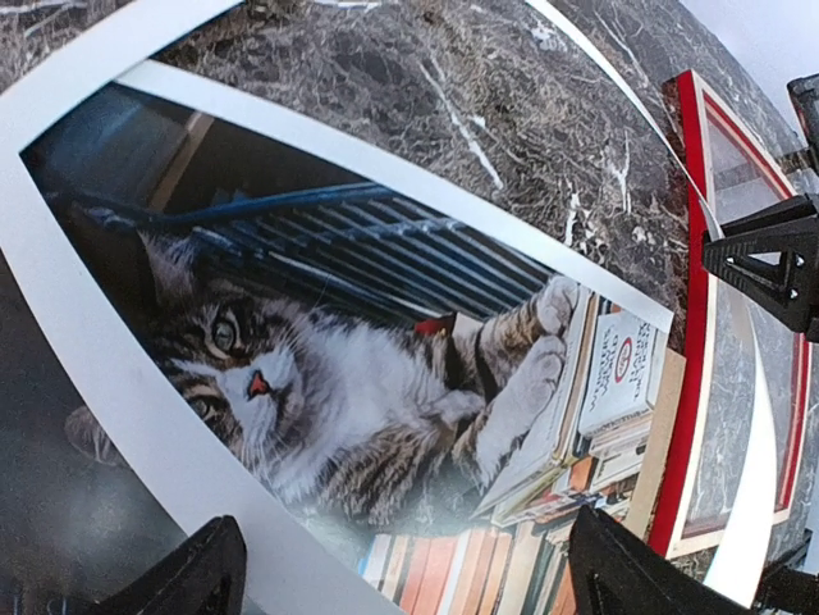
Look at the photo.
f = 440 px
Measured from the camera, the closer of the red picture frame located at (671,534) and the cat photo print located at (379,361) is the cat photo print.
